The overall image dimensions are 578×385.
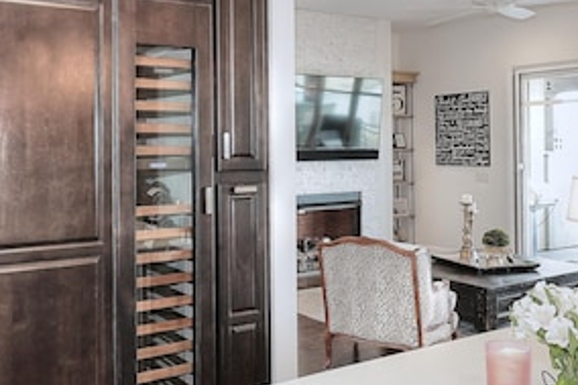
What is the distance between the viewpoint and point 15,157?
211cm

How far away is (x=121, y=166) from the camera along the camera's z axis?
2374 mm

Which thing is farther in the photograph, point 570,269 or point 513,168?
point 513,168

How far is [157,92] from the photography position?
2.52 metres

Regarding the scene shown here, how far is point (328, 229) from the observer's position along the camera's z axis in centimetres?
723

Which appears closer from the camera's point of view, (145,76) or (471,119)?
(145,76)

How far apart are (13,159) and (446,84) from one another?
6.72 metres

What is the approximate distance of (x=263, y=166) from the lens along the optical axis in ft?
9.17

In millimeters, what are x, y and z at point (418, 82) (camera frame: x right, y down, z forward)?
(1629, -1464, 8394)

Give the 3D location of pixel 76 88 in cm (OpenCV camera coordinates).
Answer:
(-81, -40, 224)

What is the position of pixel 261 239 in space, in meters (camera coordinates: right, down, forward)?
(-0.14, 0.20, 2.81)

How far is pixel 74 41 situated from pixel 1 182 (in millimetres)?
597

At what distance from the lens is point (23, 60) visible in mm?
2098

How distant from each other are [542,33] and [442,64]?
1.26 meters

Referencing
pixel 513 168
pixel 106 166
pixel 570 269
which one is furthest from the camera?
pixel 513 168

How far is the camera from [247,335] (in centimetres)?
280

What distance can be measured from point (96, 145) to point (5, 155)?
1.17 feet

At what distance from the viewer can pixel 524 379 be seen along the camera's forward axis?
1568 mm

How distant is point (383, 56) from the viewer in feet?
24.9

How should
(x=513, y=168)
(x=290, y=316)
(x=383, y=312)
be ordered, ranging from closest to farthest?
(x=290, y=316) < (x=383, y=312) < (x=513, y=168)

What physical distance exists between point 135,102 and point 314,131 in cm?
459

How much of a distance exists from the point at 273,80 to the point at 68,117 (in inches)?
38.4

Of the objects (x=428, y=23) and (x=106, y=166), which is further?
(x=428, y=23)
